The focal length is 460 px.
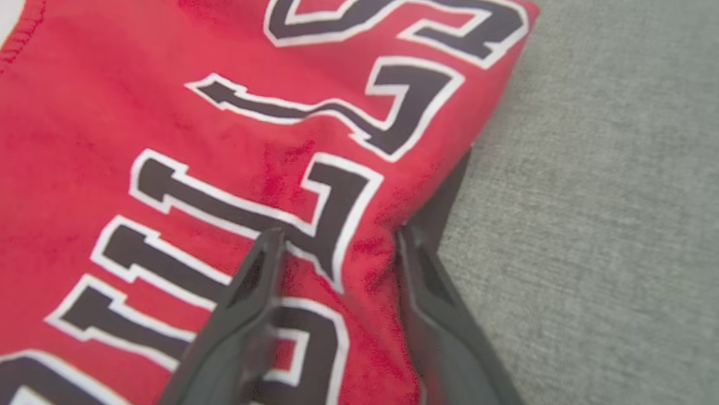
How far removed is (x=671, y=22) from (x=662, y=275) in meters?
0.085

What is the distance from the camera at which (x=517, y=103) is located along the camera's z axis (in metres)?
0.131

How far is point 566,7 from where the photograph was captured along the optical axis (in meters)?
0.151

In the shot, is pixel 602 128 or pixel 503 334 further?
pixel 602 128

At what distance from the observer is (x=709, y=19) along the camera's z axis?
0.136 metres

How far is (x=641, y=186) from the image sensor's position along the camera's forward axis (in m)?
0.110

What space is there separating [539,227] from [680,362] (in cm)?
3.7

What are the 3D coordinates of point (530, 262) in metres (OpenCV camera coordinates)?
(0.038, 0.013, 0.105)

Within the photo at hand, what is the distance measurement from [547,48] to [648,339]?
0.089m

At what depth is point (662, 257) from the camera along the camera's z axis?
10.0 centimetres

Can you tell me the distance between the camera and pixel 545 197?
0.113m

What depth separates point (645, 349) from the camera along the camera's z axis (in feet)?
0.299

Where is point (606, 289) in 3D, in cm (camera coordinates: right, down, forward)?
(5.2, 1.8, 9.8)

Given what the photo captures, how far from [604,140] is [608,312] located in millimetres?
46

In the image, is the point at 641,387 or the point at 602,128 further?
the point at 602,128

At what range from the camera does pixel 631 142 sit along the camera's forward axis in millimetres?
117

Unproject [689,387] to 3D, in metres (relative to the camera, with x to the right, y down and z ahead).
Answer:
(0.061, 0.034, 0.086)

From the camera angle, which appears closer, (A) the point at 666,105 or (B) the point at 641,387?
(B) the point at 641,387

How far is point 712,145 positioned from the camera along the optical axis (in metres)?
0.112

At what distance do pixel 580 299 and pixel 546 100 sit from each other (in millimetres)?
58
